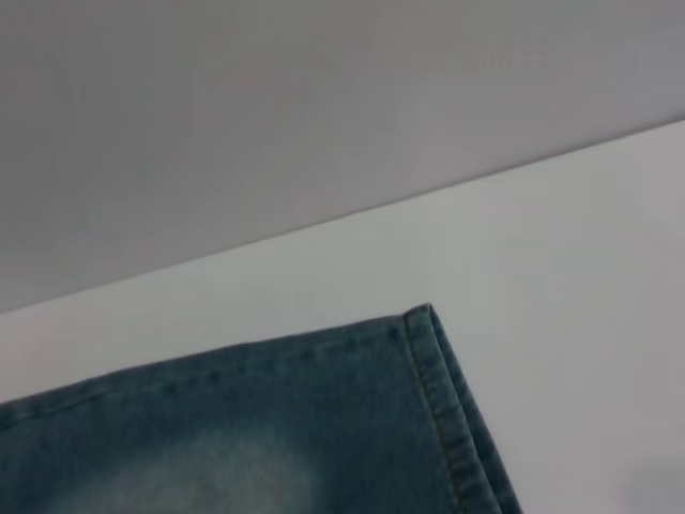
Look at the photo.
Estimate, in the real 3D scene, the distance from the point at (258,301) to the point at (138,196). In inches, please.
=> Around 4.2 inches.
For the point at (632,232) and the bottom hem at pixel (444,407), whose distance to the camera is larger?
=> The point at (632,232).
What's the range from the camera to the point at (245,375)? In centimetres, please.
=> Around 40.1 centimetres.
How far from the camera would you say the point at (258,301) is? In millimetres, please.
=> Around 445 millimetres.
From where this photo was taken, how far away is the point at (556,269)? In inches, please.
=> Around 15.7 inches.
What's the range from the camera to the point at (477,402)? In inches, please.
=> Around 13.8 inches.
